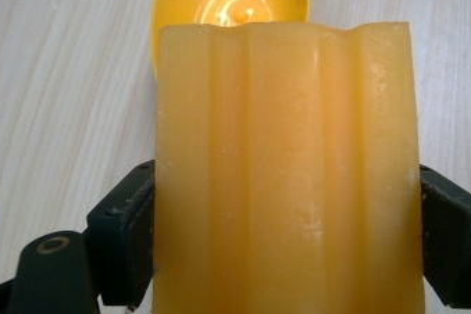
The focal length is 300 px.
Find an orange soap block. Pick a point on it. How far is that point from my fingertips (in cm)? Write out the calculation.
Where the fingertips would meet: at (278, 177), depth ≈ 11.4 cm
Orange soap block: at (288, 184), depth ≈ 7.3 cm
Forward = object depth - fingertip depth = 7.3 - 11.4 = -4.1 cm
Right of the fingertips ≈ -0.1 cm
Down from the fingertips ≈ -0.1 cm
Total distance = sqrt(forward^2 + right^2 + down^2) = sqrt((-4.1)^2 + (-0.1)^2 + (-0.1)^2) = 4.1 cm
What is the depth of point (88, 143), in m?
0.204
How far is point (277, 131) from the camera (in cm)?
7.4
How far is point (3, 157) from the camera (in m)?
0.209
